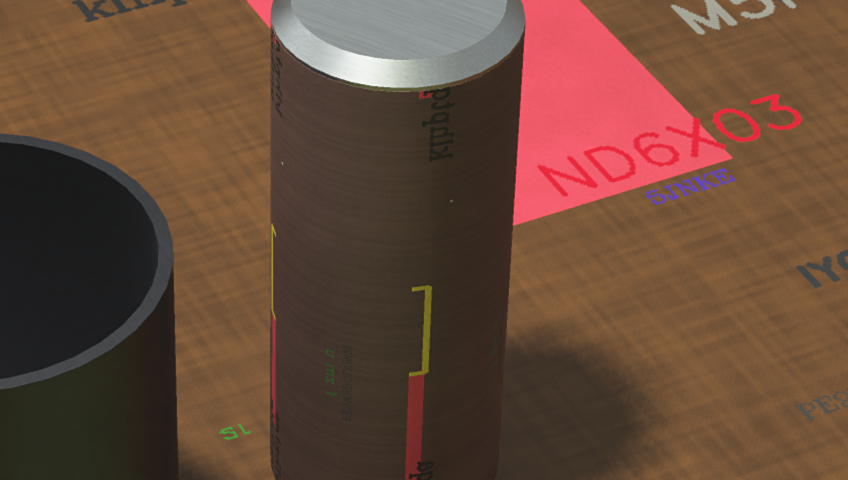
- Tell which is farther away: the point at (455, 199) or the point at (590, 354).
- The point at (590, 354)
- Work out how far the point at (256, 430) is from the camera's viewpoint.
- Around 74.8 cm
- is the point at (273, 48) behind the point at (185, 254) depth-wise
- Nope
